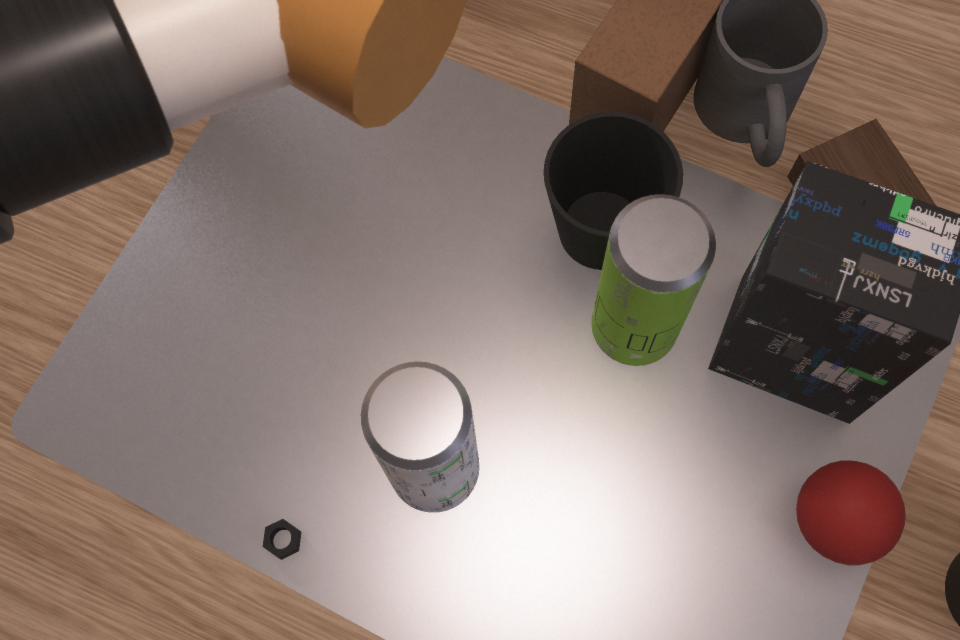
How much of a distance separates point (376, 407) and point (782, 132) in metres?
0.296

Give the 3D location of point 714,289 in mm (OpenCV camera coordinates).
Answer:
(145, -19, 663)

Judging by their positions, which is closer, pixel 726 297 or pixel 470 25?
pixel 726 297

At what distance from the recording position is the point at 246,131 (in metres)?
0.708

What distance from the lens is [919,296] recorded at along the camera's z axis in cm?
49.3

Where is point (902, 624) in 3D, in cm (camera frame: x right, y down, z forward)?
(23.5, 17.0, 59.5)

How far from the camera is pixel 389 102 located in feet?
1.253

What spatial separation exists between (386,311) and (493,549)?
6.30 inches

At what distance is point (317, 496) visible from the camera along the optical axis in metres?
0.627

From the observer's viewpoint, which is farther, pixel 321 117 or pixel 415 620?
pixel 321 117

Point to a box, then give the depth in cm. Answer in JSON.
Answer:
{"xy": [843, 295], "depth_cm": 49.4}

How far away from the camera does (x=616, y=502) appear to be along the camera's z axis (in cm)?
62.1

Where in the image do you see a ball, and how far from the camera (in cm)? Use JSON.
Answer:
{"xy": [850, 512], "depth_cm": 56.1}

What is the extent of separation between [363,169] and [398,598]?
0.895 feet

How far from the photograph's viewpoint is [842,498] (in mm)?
565

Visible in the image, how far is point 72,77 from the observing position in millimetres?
324

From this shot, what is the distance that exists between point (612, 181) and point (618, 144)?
0.038 m

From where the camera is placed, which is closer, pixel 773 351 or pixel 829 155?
pixel 773 351

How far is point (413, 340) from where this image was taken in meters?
0.657
